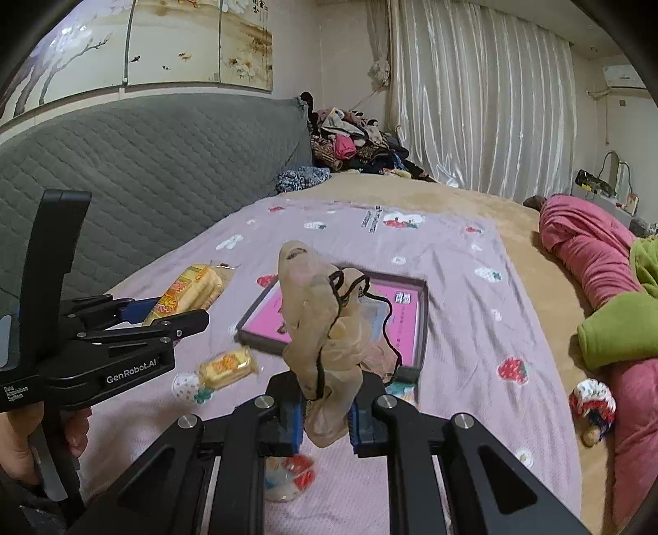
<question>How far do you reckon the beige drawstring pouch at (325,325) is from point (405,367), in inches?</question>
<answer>11 in</answer>
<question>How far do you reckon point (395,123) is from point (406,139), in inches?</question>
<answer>8 in</answer>
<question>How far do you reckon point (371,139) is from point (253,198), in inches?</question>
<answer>47 in</answer>
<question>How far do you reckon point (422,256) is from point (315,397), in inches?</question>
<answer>23 in</answer>
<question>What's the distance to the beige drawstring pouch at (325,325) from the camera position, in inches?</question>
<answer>3 in</answer>
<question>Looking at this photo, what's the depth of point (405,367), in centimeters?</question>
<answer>32 cm</answer>
